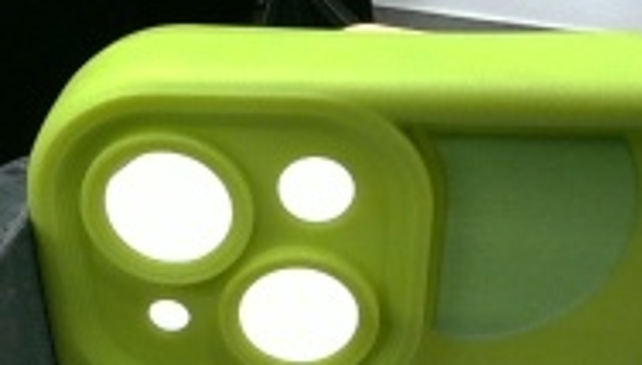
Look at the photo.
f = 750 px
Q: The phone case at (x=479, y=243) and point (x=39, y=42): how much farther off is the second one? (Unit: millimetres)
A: approximately 1256 mm
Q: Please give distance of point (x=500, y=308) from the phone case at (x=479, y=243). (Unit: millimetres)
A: approximately 8 mm
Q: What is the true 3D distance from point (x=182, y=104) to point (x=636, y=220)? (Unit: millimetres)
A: approximately 48 mm
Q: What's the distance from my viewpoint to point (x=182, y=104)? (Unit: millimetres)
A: approximately 71 mm
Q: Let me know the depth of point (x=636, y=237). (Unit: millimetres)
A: approximately 78 mm
